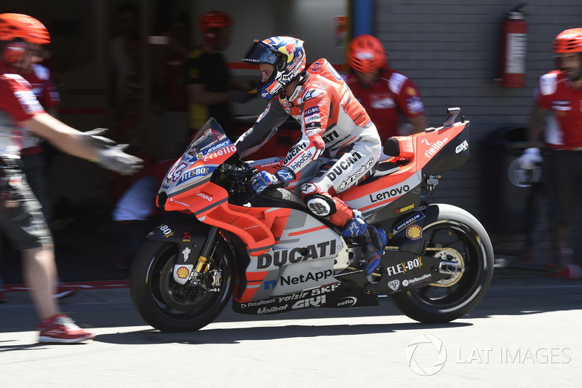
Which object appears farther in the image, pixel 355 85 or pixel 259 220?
pixel 355 85

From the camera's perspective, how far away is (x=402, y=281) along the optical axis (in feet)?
39.0

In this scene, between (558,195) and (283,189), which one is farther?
(558,195)

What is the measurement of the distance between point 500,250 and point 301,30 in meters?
5.44

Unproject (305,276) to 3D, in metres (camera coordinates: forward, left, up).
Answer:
(11.38, -0.10, -0.55)

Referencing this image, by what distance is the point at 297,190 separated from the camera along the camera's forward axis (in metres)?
11.4

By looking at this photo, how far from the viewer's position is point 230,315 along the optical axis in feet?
41.5

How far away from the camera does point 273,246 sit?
443 inches

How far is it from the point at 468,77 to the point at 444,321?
4739 millimetres

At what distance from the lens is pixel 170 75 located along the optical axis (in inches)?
751

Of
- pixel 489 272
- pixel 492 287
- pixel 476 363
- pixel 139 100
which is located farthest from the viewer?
pixel 139 100

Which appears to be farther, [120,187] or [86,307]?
[120,187]

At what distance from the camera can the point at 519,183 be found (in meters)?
15.9

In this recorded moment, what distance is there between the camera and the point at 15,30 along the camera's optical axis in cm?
1051

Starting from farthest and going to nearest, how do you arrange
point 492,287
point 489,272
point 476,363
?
point 492,287
point 489,272
point 476,363

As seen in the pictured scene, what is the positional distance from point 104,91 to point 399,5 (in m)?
7.47

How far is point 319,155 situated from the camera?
11.1 m

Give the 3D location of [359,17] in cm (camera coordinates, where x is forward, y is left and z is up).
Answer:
(1582, -64, 166)

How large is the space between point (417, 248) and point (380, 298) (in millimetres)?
2103

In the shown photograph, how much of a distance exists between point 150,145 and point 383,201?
896 centimetres

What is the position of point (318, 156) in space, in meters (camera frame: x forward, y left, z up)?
(11.11, -0.18, 0.24)

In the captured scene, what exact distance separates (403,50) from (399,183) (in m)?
4.27

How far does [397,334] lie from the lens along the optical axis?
37.9 ft
